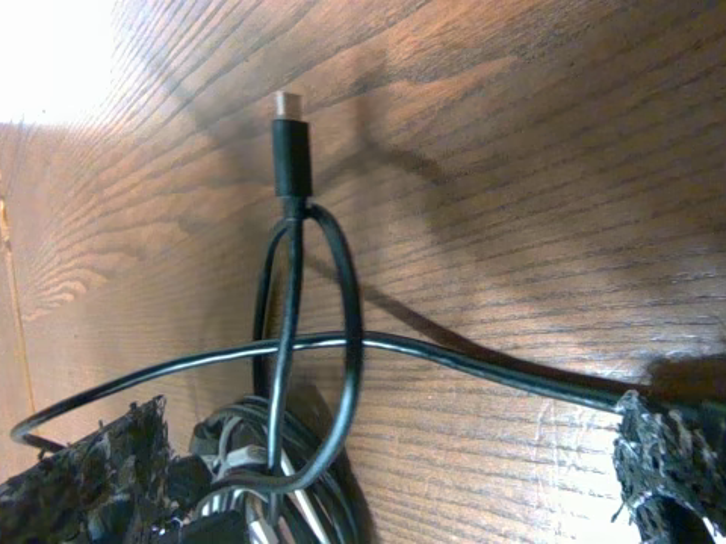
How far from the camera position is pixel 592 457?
4.13 inches

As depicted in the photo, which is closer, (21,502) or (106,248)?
(21,502)

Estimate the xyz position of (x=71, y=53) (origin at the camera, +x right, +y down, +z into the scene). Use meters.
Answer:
(-0.234, -0.176, 0.402)

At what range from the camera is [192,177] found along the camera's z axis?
24.9 centimetres

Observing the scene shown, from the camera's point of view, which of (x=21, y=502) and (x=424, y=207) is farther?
(x=424, y=207)

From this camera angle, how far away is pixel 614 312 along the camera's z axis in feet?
0.321

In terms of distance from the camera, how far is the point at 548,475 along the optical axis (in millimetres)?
114

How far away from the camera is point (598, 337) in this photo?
10.1 cm

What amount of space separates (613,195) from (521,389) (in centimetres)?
5.0

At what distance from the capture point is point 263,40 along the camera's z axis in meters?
0.186

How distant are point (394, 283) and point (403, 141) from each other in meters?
0.041

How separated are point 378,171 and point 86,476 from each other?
0.106m

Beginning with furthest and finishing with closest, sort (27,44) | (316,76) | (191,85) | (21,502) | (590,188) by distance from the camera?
(27,44) > (191,85) > (316,76) > (590,188) > (21,502)

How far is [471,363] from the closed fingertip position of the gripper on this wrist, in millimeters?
41

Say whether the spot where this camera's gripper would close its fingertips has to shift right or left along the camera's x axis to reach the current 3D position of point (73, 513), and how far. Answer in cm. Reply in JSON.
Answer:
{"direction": "left", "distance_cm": 4.2}

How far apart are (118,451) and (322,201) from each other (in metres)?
0.108

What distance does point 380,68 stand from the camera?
0.463 feet

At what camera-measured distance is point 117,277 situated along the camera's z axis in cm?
37.0

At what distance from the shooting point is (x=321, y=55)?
16.1 centimetres

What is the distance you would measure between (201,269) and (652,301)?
21.2 centimetres

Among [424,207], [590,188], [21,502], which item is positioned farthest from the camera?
[424,207]

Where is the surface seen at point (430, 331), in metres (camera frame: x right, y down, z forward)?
(0.019, 0.017, 0.137)

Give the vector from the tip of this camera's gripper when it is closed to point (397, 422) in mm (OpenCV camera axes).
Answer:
(7, 12, 57)

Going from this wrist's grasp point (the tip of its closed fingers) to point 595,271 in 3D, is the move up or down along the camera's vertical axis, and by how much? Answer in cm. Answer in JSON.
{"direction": "up", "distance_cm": 3.5}

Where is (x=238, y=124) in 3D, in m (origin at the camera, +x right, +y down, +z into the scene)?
(-0.052, -0.062, 0.208)

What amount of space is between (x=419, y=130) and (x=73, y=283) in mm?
469

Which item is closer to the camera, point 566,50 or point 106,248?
point 566,50
